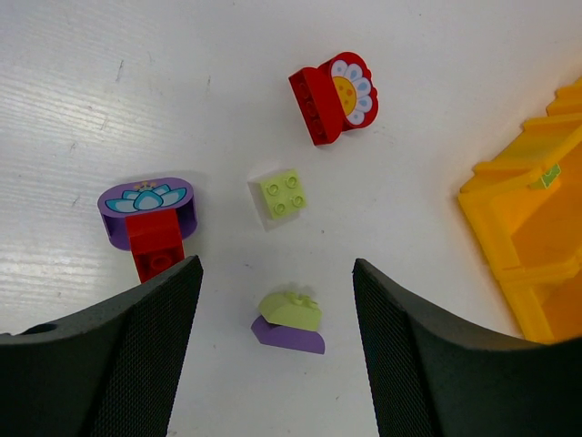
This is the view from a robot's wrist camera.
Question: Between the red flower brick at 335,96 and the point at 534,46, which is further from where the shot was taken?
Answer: The point at 534,46.

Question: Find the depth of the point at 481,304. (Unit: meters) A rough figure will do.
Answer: 0.43 meters.

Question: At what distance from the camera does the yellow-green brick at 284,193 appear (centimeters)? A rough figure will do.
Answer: 28 centimeters.

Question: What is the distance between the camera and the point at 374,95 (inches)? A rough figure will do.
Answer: 12 inches.

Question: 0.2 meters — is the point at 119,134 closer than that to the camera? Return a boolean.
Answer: False

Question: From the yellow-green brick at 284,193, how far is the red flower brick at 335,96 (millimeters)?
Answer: 92 millimeters.

